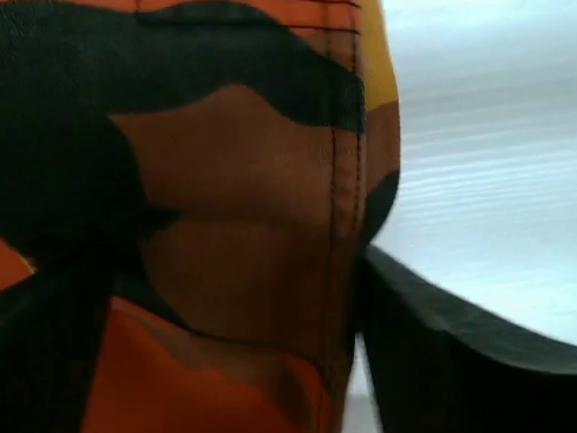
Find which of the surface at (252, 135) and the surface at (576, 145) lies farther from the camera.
It would be the surface at (576, 145).
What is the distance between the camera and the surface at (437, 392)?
I'd say 0.087 m.
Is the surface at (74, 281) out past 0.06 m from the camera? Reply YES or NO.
YES.
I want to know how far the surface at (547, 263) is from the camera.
That's 0.200 m.
